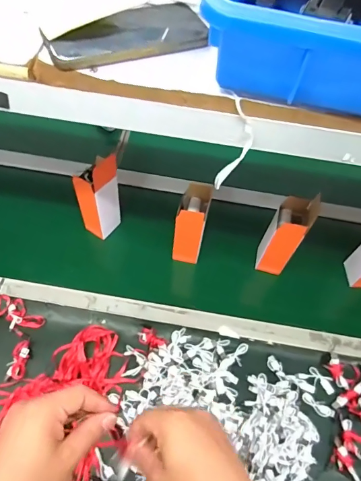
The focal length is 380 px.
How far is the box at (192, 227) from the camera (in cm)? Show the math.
Opposite edges: (199, 183), (181, 261)
Actual size parallel to the image plane ~ 17.1 cm
Size in pixels = sqrt((199 - 181)**2 + (261 - 183)**2) = 80 px
Depth = focal length * actual size / size in pixels = 380 * 17.1 / 80 = 81.2 cm
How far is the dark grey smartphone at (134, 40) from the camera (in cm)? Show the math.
Opposite edges: (47, 49), (202, 20)
Actual size parallel to the image plane ~ 15.7 cm
Size in pixels = sqrt((202 - 47)**2 + (49 - 20)**2) = 158 px
Depth = focal length * actual size / size in pixels = 380 * 15.7 / 158 = 37.8 cm
